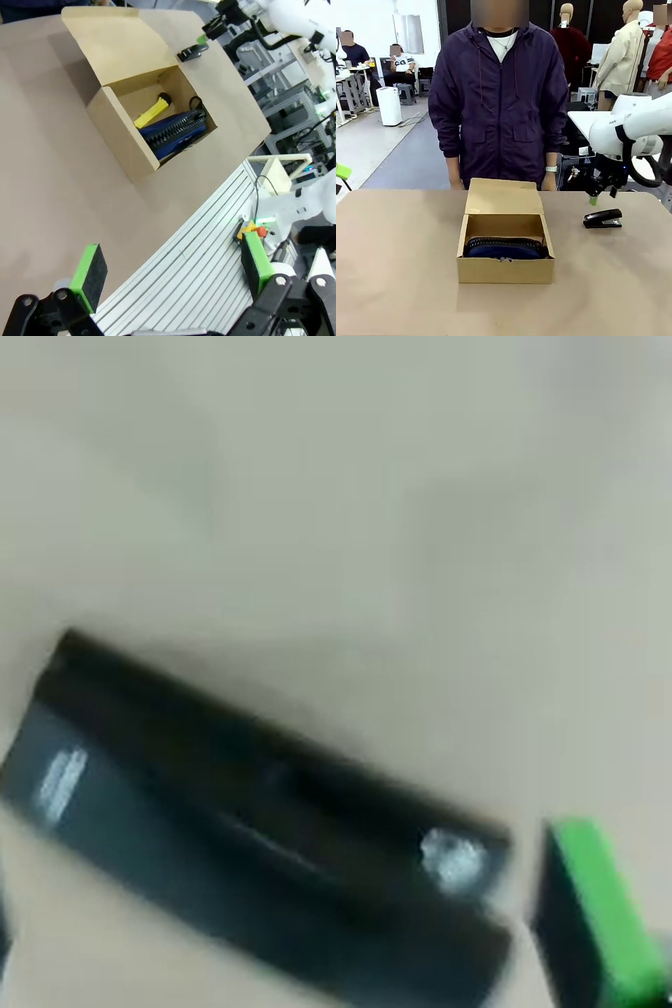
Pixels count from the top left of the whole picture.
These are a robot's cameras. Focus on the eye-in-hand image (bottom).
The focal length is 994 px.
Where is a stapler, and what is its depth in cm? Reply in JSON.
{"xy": [255, 832], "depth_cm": 18.4}
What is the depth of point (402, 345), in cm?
20.3
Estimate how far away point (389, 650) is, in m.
0.22
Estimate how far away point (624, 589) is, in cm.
21.6
